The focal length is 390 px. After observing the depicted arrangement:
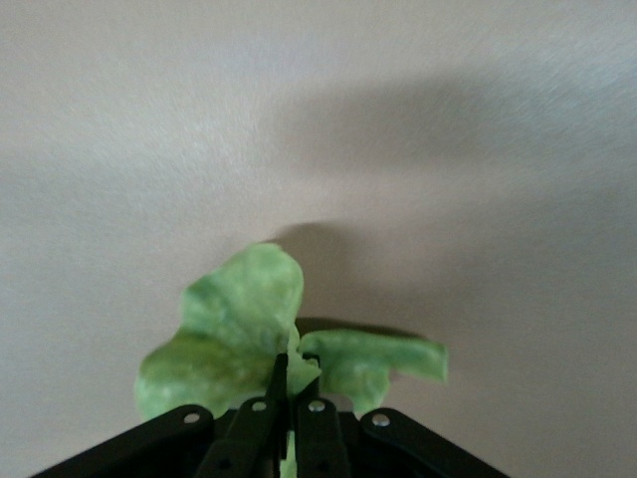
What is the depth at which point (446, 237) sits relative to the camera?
159 millimetres

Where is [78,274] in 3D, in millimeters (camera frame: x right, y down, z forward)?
(-111, 14, 175)

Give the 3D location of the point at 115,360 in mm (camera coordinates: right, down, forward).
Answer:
(-100, 57, 186)

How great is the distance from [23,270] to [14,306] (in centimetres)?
2.0

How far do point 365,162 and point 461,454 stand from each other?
0.340ft

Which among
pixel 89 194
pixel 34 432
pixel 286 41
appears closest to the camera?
pixel 286 41

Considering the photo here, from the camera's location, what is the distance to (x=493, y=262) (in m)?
0.16

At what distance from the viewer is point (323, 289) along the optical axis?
168 millimetres

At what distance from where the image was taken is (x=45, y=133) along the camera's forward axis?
159 mm

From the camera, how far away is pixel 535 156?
14.8 centimetres

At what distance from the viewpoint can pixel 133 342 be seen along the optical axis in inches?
7.16

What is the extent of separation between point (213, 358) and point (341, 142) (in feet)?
0.33

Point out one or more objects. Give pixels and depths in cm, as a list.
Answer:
- lettuce (239,333): 15.7 cm

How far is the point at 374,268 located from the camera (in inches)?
6.46

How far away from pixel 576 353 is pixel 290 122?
6.21 inches

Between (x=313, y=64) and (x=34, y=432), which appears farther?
(x=34, y=432)

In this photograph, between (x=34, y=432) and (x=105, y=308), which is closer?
(x=105, y=308)

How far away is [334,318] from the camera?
0.17m
